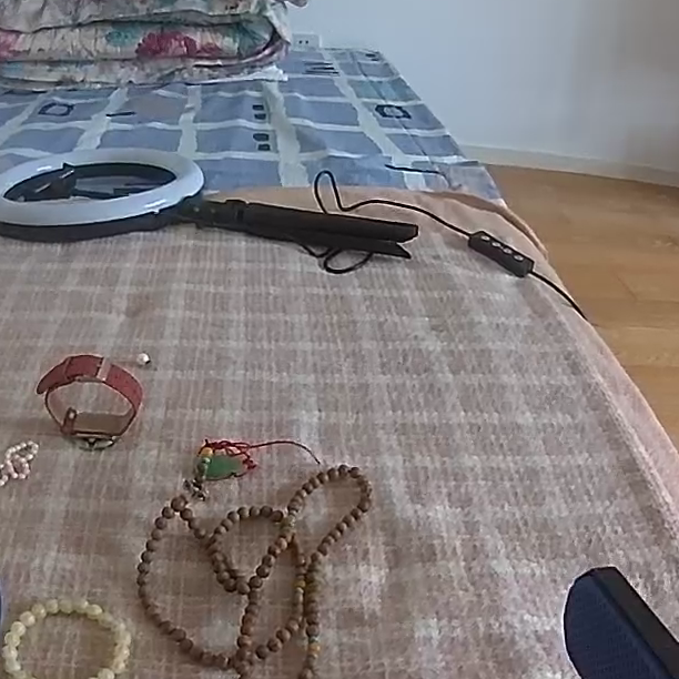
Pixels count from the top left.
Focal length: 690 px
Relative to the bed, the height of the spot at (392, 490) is 0.000 meters.
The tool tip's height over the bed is 0.180 meters.
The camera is 0.286 meters above the bed.
